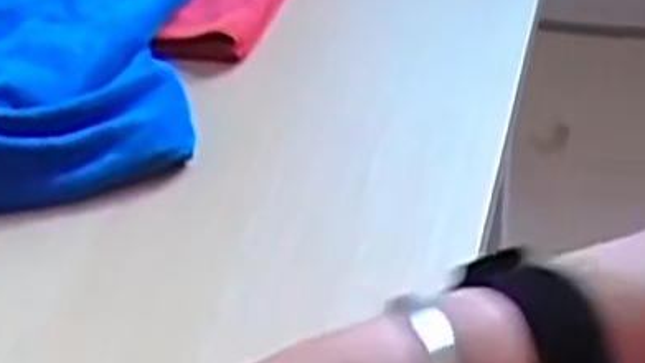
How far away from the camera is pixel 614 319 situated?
0.986ft

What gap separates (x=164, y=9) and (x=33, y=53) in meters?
0.107

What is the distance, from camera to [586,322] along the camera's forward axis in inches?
11.80

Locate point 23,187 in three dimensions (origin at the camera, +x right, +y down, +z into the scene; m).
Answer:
(-0.163, 0.003, 0.639)

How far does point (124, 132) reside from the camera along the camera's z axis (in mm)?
646

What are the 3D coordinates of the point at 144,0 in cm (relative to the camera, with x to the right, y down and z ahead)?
(-11.7, -11.9, 77.1)

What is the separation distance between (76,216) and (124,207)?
2.8 centimetres

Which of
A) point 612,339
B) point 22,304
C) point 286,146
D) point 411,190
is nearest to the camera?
point 612,339

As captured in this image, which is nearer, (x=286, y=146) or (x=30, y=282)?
(x=30, y=282)

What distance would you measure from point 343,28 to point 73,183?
0.912 ft

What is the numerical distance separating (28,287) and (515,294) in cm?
36.3

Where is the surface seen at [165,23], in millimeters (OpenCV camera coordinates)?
(-103, -104, 769)

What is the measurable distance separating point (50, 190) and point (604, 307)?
0.409 m

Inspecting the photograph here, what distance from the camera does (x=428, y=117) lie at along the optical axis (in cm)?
117.7

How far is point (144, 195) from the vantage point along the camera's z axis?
2.160ft

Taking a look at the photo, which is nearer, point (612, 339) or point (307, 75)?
point (612, 339)

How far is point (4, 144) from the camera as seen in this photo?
25.09 inches

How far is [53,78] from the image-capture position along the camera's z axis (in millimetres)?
693

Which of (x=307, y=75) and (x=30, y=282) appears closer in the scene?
(x=30, y=282)

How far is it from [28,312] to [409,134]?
23.91 inches

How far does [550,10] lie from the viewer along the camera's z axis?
2.208m

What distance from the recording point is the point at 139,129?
652 millimetres

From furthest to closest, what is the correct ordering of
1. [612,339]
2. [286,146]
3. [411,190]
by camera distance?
1. [411,190]
2. [286,146]
3. [612,339]
